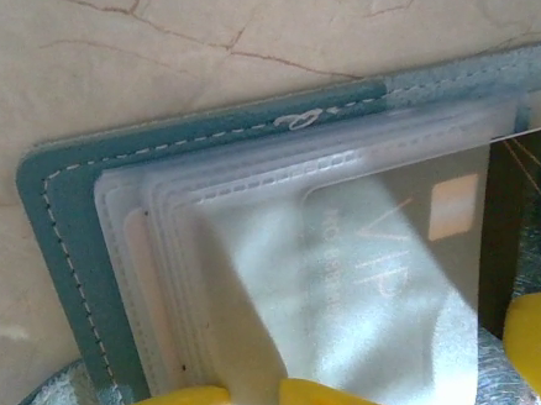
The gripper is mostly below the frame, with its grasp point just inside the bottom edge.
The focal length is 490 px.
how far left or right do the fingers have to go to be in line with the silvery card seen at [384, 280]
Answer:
2.4 cm to the right
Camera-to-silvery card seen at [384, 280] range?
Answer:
8.5 cm
